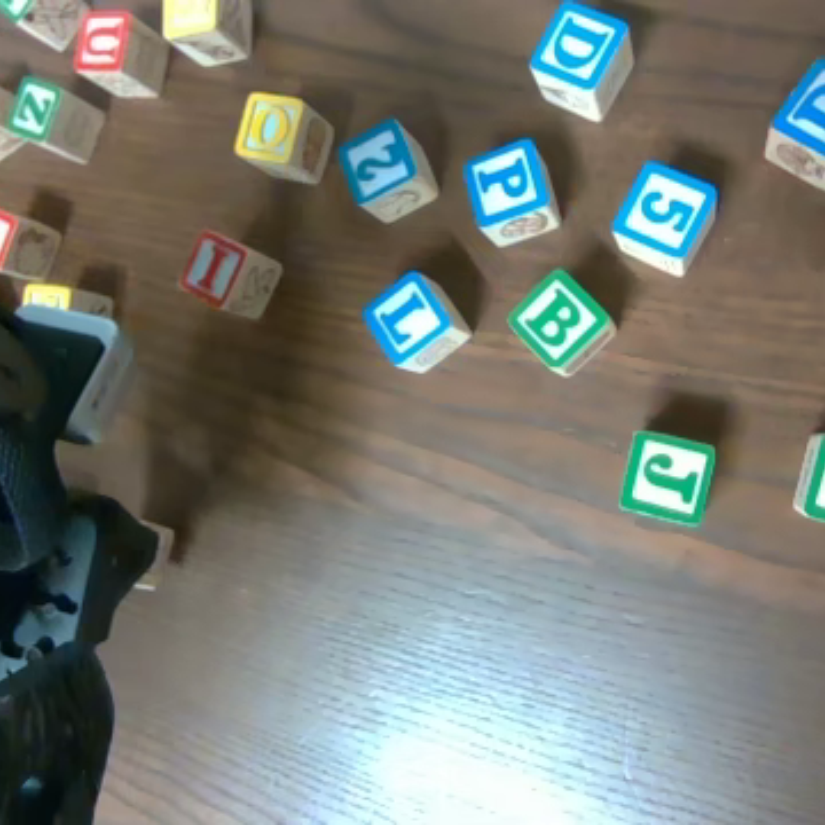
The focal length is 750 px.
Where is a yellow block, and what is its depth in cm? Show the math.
Pixel: (271, 111)
Edges: (261, 161), (277, 97)
Apparent size = sqrt((277 - 261)^2 + (161 - 97)^2) = 66 px
True size: about 3.0 cm
Distance = focal length * true size / apparent size = 750 * 3.0 / 66 = 34.1 cm
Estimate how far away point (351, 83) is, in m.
0.357
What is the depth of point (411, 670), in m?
0.332
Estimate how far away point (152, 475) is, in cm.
38.0
